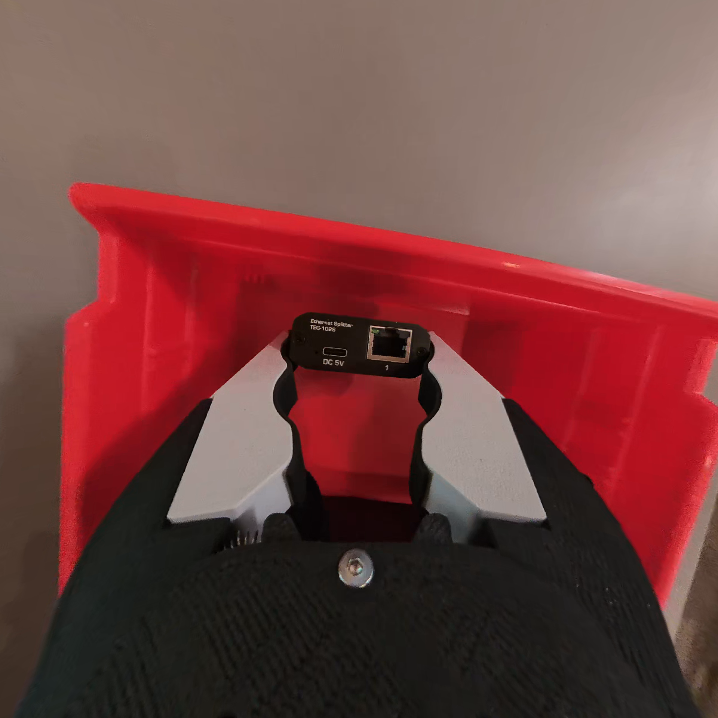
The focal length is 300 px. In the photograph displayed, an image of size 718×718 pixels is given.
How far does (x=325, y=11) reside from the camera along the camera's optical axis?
0.537ft

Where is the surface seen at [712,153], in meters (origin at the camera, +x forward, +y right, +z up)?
(0.193, 0.226, 0.131)

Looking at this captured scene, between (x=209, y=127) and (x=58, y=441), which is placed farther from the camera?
(x=58, y=441)

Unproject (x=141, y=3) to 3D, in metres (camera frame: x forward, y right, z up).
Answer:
(0.156, -0.113, 0.184)

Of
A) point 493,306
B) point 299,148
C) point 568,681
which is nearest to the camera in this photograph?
point 568,681

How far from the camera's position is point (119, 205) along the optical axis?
0.260 ft

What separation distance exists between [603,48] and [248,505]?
296mm

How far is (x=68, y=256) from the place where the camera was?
17.3cm

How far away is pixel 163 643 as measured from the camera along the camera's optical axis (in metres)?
0.042

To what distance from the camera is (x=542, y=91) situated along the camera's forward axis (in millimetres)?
179

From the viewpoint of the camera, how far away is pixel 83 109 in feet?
0.531

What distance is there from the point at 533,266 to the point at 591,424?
0.332 ft

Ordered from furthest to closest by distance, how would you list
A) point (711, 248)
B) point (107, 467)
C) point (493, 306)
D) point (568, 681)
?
point (711, 248)
point (493, 306)
point (107, 467)
point (568, 681)

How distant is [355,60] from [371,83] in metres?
0.014

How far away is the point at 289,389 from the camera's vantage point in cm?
10.8

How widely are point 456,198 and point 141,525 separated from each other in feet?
0.688

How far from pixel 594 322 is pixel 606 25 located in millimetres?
184

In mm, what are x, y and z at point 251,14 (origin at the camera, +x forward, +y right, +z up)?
(161, -58, 185)

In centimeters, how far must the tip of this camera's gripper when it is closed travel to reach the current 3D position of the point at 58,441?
20.3

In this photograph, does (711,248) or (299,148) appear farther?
(711,248)

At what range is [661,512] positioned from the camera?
0.117 metres

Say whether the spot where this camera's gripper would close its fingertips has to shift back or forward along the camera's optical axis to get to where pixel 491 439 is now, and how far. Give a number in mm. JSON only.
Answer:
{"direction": "back", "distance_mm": 75}

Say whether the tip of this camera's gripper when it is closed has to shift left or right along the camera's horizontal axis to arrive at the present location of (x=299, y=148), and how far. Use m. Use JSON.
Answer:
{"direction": "left", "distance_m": 0.034}

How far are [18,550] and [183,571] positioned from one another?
0.848 ft

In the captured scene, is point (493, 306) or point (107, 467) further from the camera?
point (493, 306)

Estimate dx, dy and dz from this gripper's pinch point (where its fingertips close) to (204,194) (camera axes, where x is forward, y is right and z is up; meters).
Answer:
(0.021, -0.089, 0.081)

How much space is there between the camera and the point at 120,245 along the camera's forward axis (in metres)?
0.090
